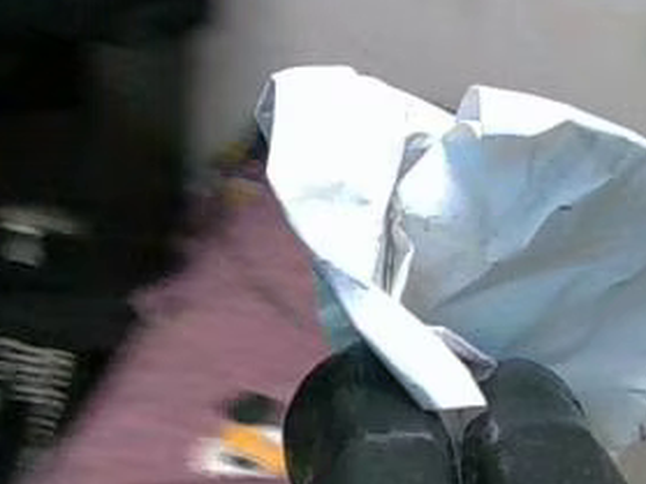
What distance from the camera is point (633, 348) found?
4.32 inches

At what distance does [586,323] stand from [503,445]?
0.042 metres

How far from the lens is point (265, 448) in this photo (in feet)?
2.485

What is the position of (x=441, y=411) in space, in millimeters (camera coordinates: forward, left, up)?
(80, -10, -15)

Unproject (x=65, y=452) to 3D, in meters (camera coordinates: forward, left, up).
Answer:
(0.752, 0.206, -0.170)

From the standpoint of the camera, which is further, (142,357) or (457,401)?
(142,357)

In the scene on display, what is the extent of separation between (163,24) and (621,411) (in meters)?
0.985

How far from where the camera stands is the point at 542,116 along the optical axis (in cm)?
10.8

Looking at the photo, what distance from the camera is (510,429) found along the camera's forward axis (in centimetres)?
7.7

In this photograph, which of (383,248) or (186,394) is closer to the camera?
(383,248)

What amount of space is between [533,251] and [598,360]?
1.5cm

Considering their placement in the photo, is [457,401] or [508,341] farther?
[508,341]

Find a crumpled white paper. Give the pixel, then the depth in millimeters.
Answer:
[598,286], 110 millimeters

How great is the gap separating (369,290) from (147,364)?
792mm

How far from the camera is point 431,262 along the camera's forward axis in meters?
0.110

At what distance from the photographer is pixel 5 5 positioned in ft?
3.252

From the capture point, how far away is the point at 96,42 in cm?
102.9

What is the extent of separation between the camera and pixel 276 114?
0.119 metres
